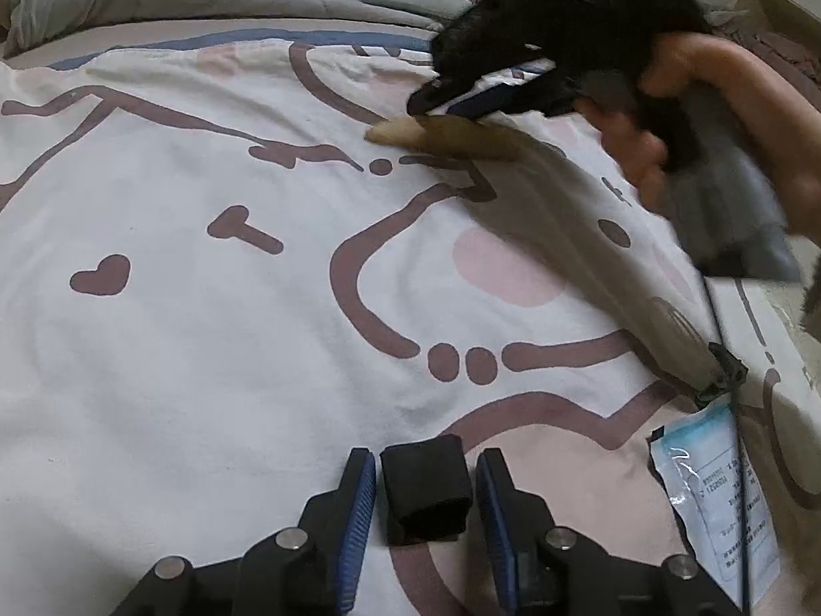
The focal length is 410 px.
**Please work out how wide the small black block is.**
23 mm

**Checking: how far is the small black block at pixel (428, 483) from the cartoon-print cloth at pixel (168, 288)?**
110 mm

